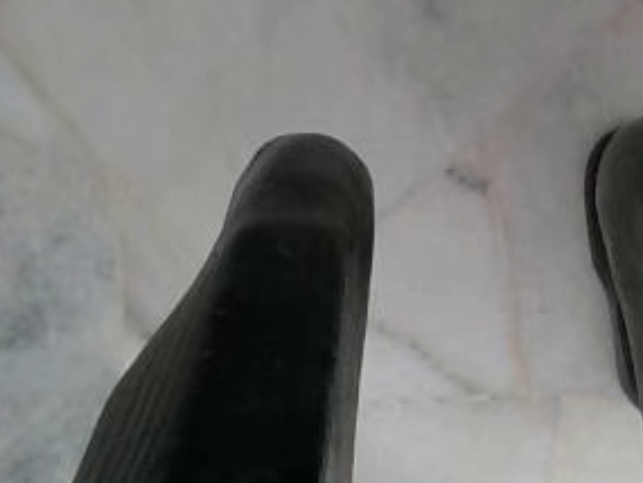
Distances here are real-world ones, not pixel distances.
How far does the spot at (154, 274) sit from the spot at (32, 118)? Roughly 143 millimeters.
Looking at this photo, what's the depth of the spot at (580, 335)? Roughly 630 millimeters.
How far into the scene is the spot at (154, 274), counting from the camera? Roughly 690 millimeters.
What distance separates the spot at (39, 190) from the camera? Roughly 699 millimeters.
1000 millimeters — is the spot at (32, 118) closer than that to the camera? Write 1 for yes and 0 for no. 1
Measure the spot at (580, 335) to the spot at (425, 127), straight line. Roughly 177 millimeters.
Along the viewing direction, how far away is the spot at (159, 86)? Roughly 668 millimeters.
